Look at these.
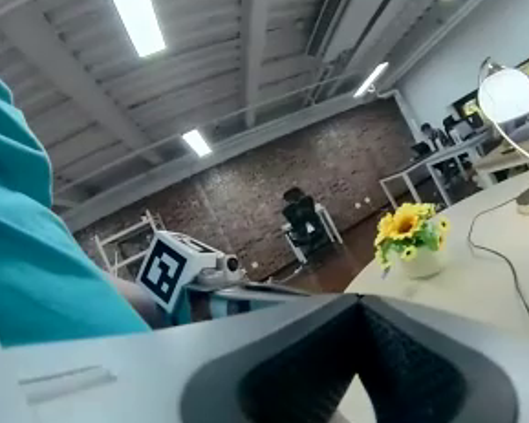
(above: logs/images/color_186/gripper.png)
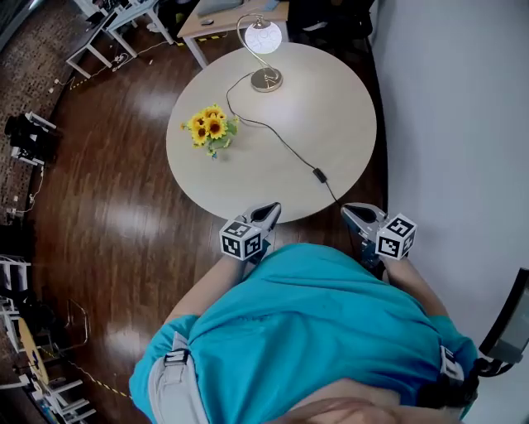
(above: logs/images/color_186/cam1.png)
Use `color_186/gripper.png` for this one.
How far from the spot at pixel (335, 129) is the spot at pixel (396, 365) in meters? 5.39
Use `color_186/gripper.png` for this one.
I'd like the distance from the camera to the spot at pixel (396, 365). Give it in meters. 0.08
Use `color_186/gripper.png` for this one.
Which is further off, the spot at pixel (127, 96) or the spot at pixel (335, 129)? spot at pixel (335, 129)
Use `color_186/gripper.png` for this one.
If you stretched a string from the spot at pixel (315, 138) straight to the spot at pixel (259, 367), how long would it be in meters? 5.34
